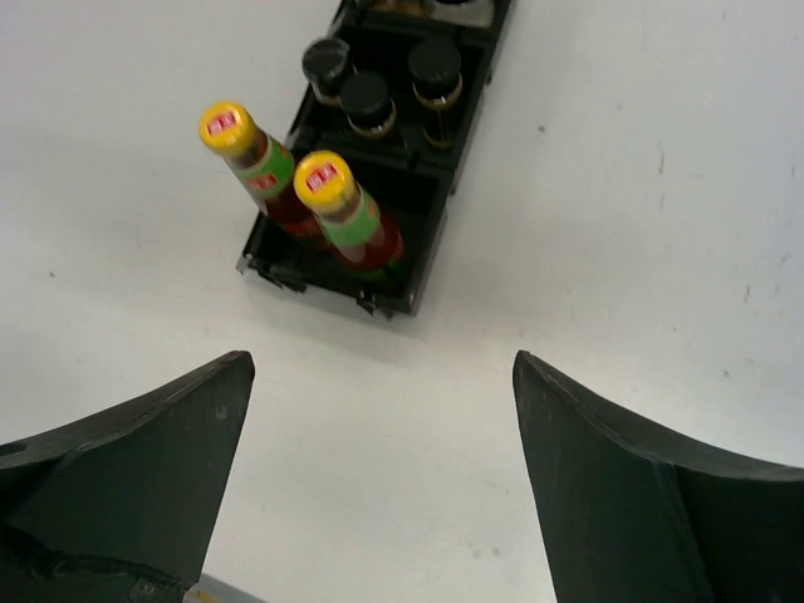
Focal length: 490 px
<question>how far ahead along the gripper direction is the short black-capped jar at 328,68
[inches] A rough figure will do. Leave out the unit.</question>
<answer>12</answer>
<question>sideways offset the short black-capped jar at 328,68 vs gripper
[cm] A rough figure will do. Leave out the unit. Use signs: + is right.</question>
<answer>-5</answer>
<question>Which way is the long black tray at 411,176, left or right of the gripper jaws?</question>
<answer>right</answer>
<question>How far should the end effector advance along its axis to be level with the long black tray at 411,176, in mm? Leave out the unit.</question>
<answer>253</answer>
